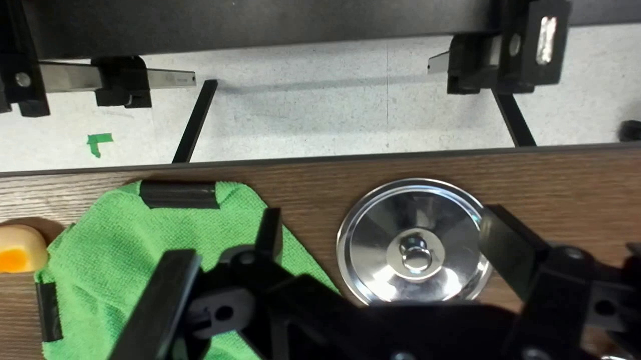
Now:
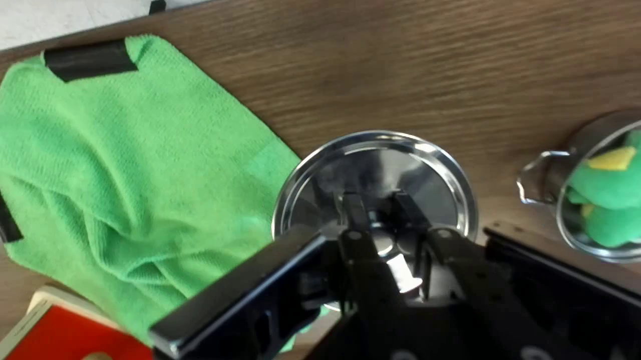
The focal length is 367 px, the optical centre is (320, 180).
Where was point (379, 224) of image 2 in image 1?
moved
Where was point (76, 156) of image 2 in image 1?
[141, 275]
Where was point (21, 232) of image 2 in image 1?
[63, 332]
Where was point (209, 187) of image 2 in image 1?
hidden
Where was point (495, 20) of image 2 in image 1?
[557, 220]
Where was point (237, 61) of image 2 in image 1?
[311, 214]
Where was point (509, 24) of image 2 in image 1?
[570, 225]
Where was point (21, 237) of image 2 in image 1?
[61, 337]
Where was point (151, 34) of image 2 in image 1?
[240, 182]
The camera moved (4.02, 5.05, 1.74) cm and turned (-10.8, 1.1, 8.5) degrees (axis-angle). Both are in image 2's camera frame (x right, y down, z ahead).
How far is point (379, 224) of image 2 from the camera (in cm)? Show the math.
In image 1: it moved, so can't triangulate
Depth by eye ≈ 16.3 cm
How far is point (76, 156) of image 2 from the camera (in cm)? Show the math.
In image 1: (141, 275)
Lens distortion: small
Without the rotation = (141, 275) rotated by (10.8, -1.1, -8.5) degrees = (150, 230)
Parallax in x = 150 - 76 = 74 px
Pixels from centre = 150 - 320 = -170 px
Depth = (focal length · move right - pixels from centre · move ahead) / parallax = (367 · 4.02 - (-170) · 1.74) / 74 = (1475.34 - (-295.8)) / 74 = 1771.14 / 74 = 23.9 cm
